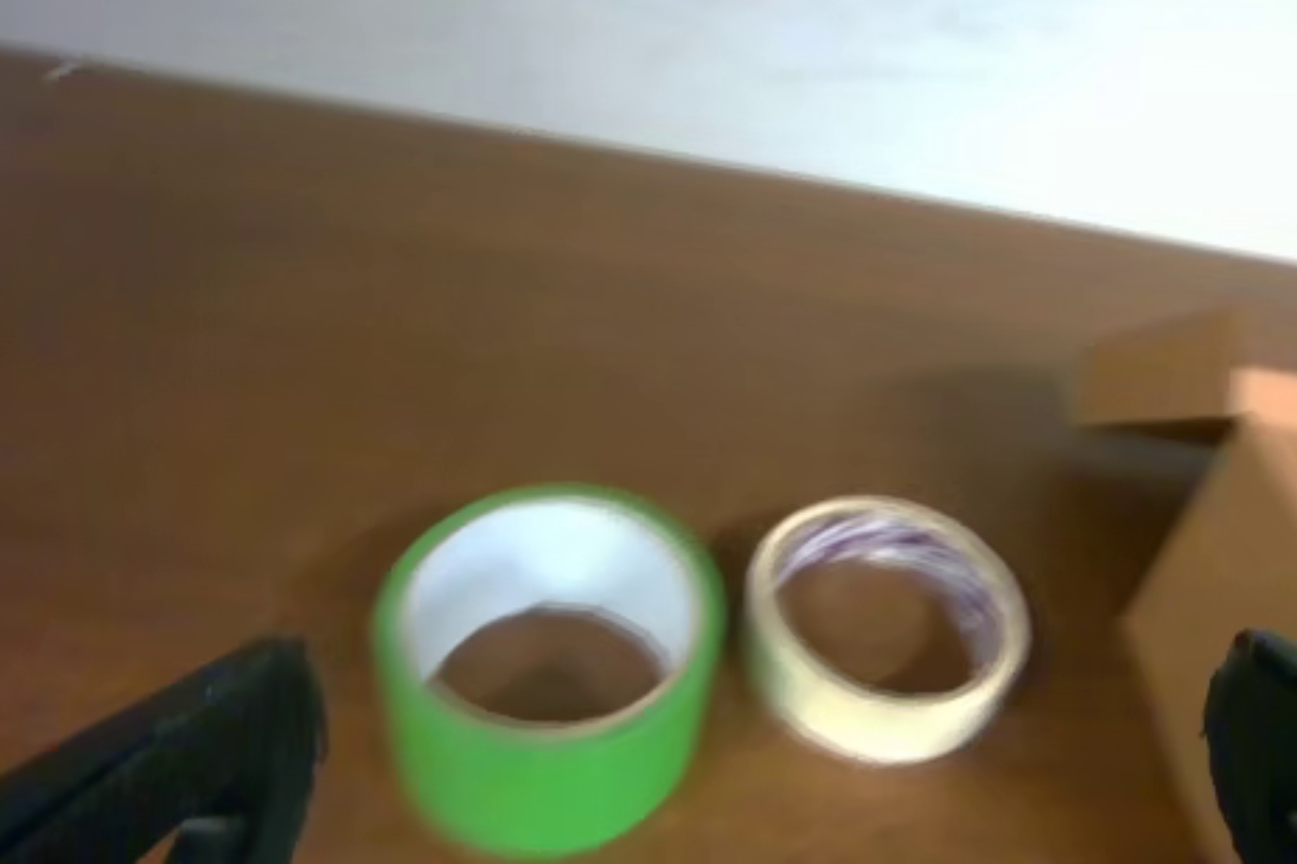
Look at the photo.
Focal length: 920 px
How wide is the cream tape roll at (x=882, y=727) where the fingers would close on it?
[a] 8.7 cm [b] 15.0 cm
[a] 8.7 cm
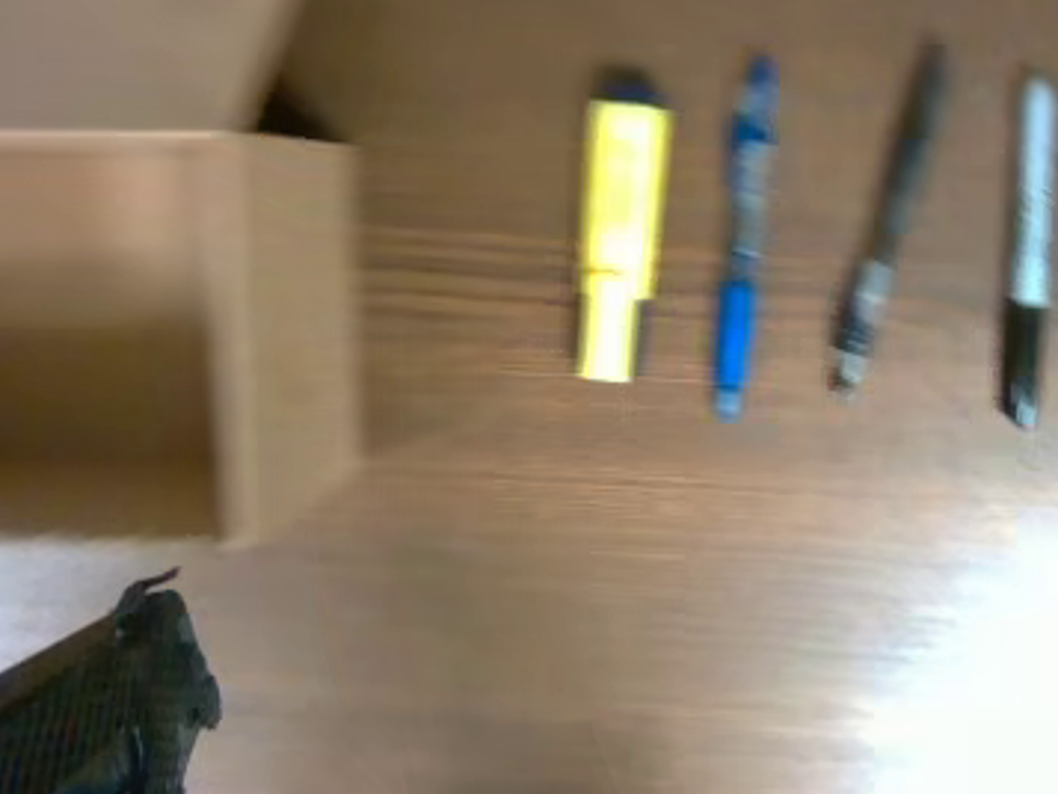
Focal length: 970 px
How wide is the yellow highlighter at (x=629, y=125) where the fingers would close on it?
2.9 cm
